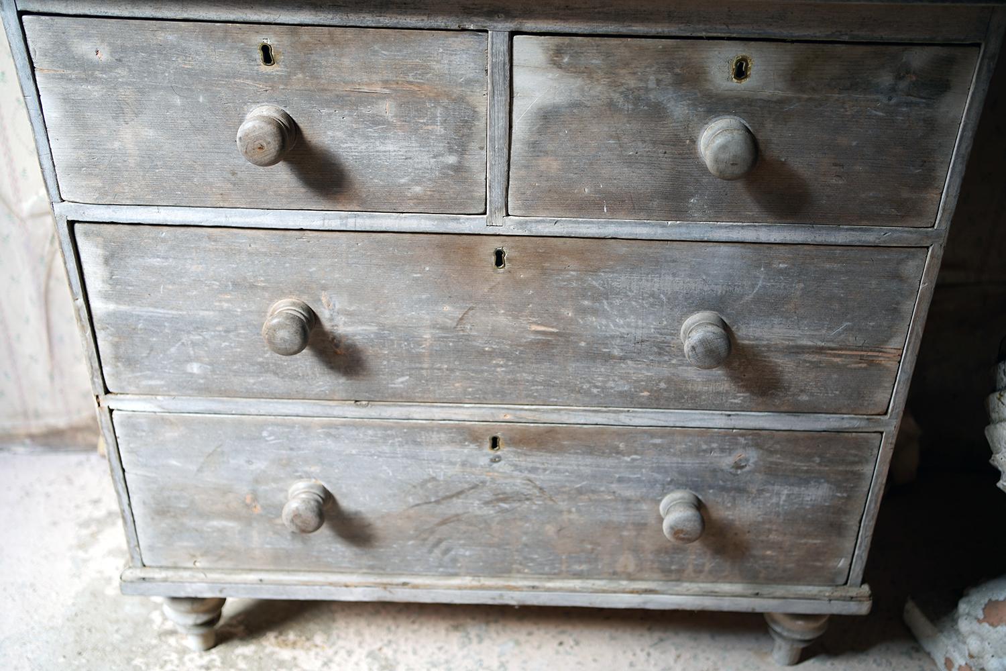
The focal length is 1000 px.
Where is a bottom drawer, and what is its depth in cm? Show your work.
Pixel: (493, 496)
Endpoints: (131, 484), (861, 508)
Apparent span = √((861 − 131)² + (508 − 484)²) = 730 px
Physical span ≈ 88.1 cm
Depth = focal length × physical span ÷ apparent span = 1000 × 88.1 ÷ 730 = 120.7 cm
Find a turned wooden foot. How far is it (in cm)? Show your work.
Pixel: (195, 618)
Endpoints: (168, 596), (215, 639)
Apparent span = √((215 − 168)² + (639 − 596)²) = 64 px
Physical span ≈ 8.3 cm
Depth = focal length × physical span ÷ apparent span = 1000 × 8.3 ÷ 64 = 129.7 cm
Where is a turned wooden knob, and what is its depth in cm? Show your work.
Pixel: (728, 148)
Endpoints: (717, 119), (738, 178)
Apparent span = √((738 − 717)² + (178 − 119)²) = 63 px
Physical span ≈ 6.3 cm
Depth = focal length × physical span ÷ apparent span = 1000 × 6.3 ÷ 63 = 100.0 cm
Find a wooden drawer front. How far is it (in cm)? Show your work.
Pixel: (498, 315)
Endpoints: (94, 309), (903, 327)
Apparent span = √((903 − 94)² + (327 − 309)²) = 809 px
Physical span ≈ 90.1 cm
Depth = focal length × physical span ÷ apparent span = 1000 × 90.1 ÷ 809 = 111.4 cm
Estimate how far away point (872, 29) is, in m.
0.998
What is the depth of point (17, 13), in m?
1.006
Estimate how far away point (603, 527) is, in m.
1.230
